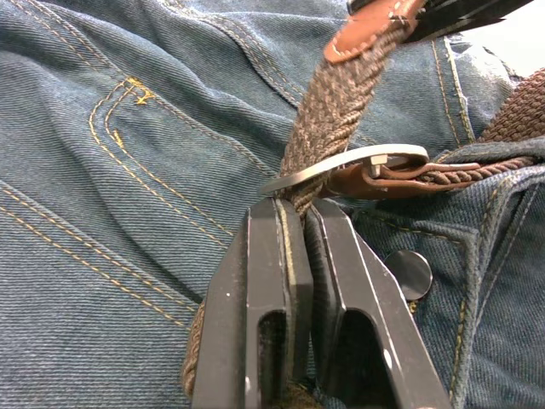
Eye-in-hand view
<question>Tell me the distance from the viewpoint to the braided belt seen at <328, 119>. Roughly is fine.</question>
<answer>88 mm</answer>
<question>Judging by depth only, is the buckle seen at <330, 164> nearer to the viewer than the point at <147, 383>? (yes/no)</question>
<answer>yes</answer>
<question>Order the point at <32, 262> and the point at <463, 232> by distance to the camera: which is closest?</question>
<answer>the point at <463, 232></answer>
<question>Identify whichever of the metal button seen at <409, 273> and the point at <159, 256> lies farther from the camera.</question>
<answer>the point at <159, 256></answer>
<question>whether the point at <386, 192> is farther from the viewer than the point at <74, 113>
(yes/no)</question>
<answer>no</answer>
